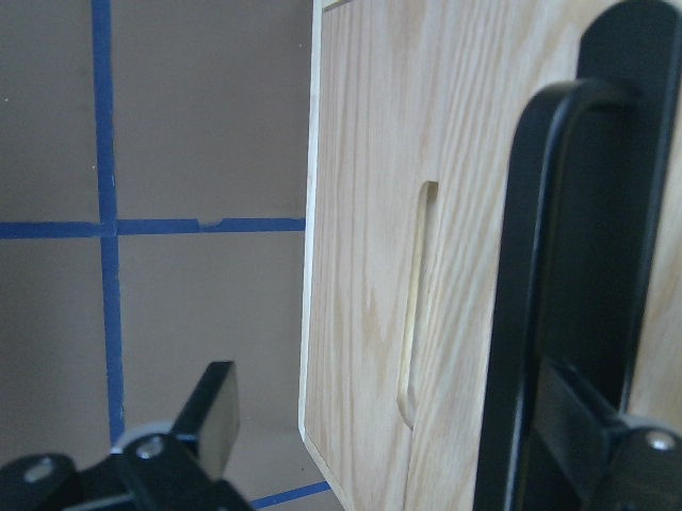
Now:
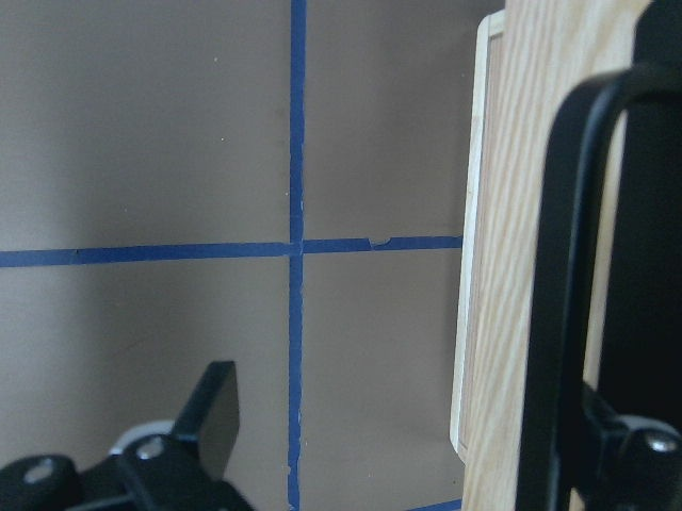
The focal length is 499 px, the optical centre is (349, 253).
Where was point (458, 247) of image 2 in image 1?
[301, 230]
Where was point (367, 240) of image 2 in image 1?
[194, 220]
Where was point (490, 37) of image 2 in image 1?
[323, 10]
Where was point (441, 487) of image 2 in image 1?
[287, 476]
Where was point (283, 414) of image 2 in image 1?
[103, 410]
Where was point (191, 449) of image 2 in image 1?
on the gripper
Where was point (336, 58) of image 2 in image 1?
[149, 15]
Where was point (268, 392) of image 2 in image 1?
[82, 387]
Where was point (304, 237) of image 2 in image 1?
[117, 217]
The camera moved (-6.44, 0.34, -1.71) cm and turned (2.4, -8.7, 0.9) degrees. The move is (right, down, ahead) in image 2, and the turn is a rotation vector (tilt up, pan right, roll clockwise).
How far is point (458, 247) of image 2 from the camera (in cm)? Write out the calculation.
Same point in image 1: (301, 230)
Lens distortion: small
Corrected for the turn = (301, 230) rotated by (-2.4, 8.7, -0.9) degrees = (377, 251)
Disparity in x = 377 - 458 = -81 px
Pixels from centre = 377 - 349 = 28 px
Depth = (focal length × move right - pixels from centre × move ahead) / disparity = (499 × (-6.44) - 28 × (-1.71)) / (-81) = (-3213.56 - (-47.88)) / (-81) = -3165.68 / (-81) = 39.1 cm
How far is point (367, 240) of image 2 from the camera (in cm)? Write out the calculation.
Same point in image 1: (194, 220)
Lens distortion: small
Corrected for the turn = (194, 220) rotated by (-2.4, 8.7, -0.9) degrees = (274, 244)
Disparity in x = 274 - 367 = -93 px
Pixels from centre = 274 - 349 = -75 px
Depth = (focal length × move right - pixels from centre × move ahead) / disparity = (499 × (-6.44) - (-75) × (-1.71)) / (-93) = (-3213.56 - 128.25) / (-93) = -3341.81 / (-93) = 35.9 cm
